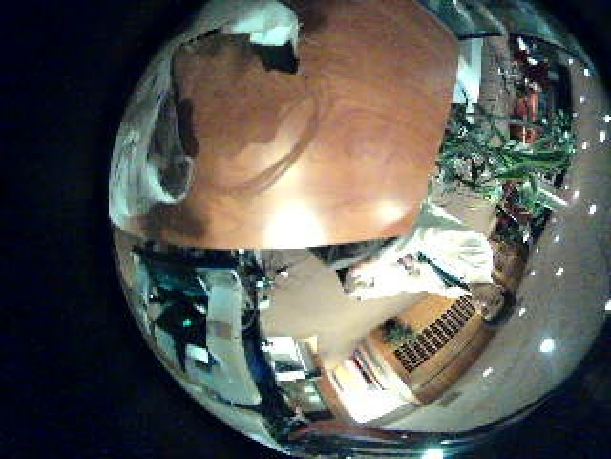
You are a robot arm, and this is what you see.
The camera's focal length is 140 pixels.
Is the bare tabletop seen at (x=325, y=115) more distant from the camera than 7.9 centimeters? Answer yes or no.
yes
Check whether point (x=472, y=108) lies at a greater depth than point (x=495, y=240). Answer yes or no.
no
Report the depth value at point (x=400, y=100).
approximately 23.2 centimeters
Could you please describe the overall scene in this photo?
This is a round, strongly distorted fisheye view of an indoor space with a brown wooden surface filling much of the upper part. A person in a white top is nearby, with green leafy plants and red items on the right. Many small bright lights dot the right side, and the area outside the round view is dark.
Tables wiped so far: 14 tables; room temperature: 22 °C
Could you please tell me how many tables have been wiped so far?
So far, 14 tables have been wiped.
the depth at point (x=312, y=228)?
approximately 26.0 centimeters
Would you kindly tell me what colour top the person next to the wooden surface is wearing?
White.
